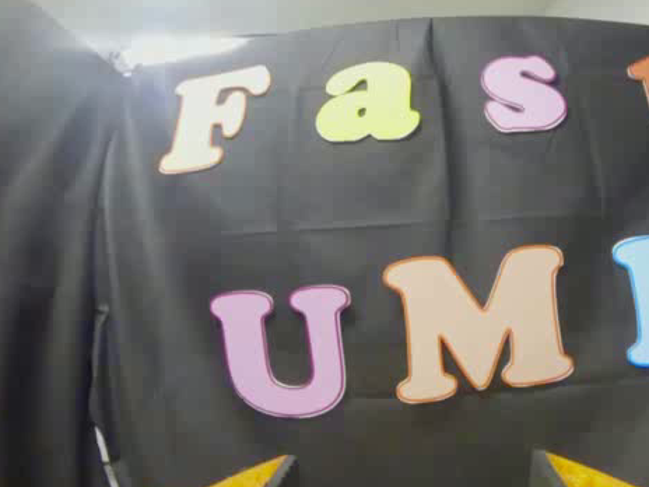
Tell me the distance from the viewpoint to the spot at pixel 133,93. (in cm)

about 118.2 centimetres

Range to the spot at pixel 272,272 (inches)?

about 36.9 inches

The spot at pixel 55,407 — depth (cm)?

about 85.5 centimetres

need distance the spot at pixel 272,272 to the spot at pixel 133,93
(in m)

about 0.766 metres

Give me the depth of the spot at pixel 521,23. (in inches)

about 37.6 inches

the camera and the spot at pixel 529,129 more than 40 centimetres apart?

yes

